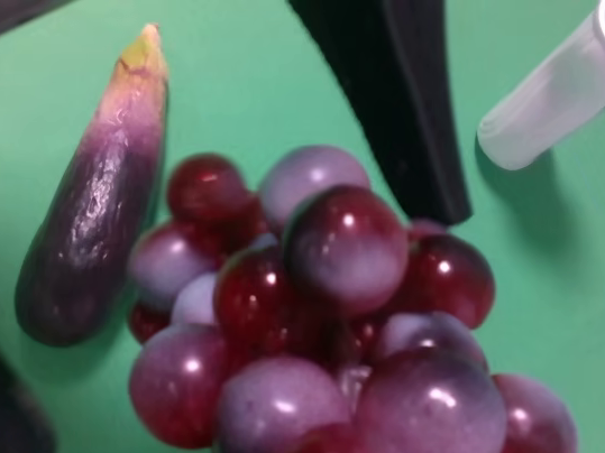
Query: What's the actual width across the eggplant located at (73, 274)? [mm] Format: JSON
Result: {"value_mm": 42}
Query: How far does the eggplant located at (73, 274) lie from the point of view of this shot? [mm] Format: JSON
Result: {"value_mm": 298}
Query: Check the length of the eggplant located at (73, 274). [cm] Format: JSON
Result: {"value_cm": 15.3}
